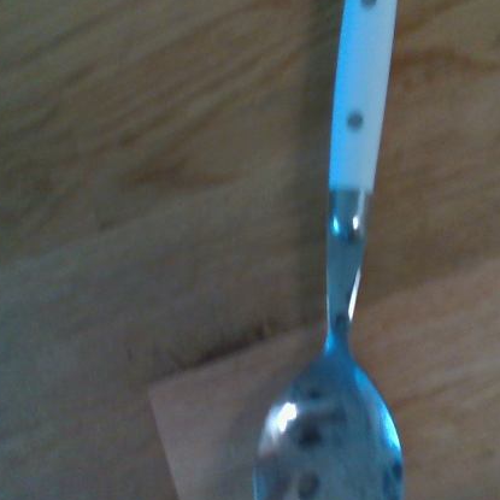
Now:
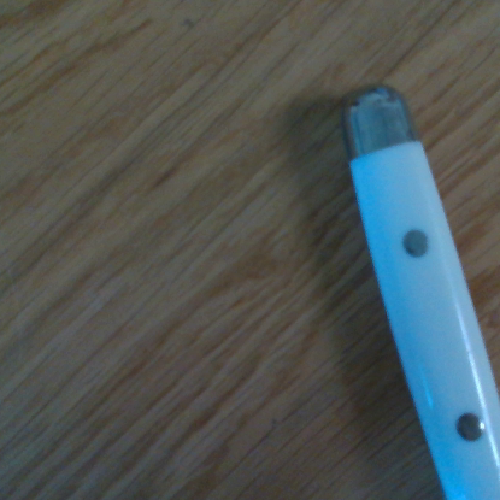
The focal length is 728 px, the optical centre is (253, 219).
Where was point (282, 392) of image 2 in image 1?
[265, 83]
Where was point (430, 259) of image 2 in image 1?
[374, 12]
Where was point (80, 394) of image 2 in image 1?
[151, 46]
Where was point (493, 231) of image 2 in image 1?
[429, 25]
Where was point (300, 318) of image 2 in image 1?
[291, 43]
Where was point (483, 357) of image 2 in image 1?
[381, 84]
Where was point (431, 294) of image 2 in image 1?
[364, 37]
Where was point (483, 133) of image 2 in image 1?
out of view
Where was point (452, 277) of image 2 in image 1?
[381, 31]
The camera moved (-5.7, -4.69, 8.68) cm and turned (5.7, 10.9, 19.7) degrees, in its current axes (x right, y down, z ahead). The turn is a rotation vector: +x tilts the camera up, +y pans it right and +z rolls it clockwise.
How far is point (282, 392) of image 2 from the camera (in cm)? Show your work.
In image 1: (265, 83)
Lens distortion: small
Without the rotation = (265, 83) rotated by (-5.7, -10.9, -19.7) degrees = (94, 181)
Parallax in y = 181 - 392 = -211 px
Pixels from centre = 181 - 219 = -38 px
Depth = (focal length * move down - pixels from centre * move ahead) / parallax = (728 * (-4.69) - (-38) * 8.68) / (-211) = (-3414.32 - (-329.84)) / (-211) = -3084.48 / (-211) = 14.6 cm
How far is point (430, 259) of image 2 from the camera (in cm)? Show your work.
In image 1: (374, 12)
Lens distortion: small
Without the rotation = (374, 12) rotated by (-5.7, -10.9, -19.7) degrees = (173, 84)
Parallax in x = 173 - 430 = -257 px
Pixels from centre = 173 - 253 = -80 px
Depth = (focal length * move right - pixels from centre * move ahead) / parallax = (728 * (-5.7) - (-80) * 8.68) / (-257) = (-4149.6 - (-694.4)) / (-257) = -3455.2 / (-257) = 13.4 cm
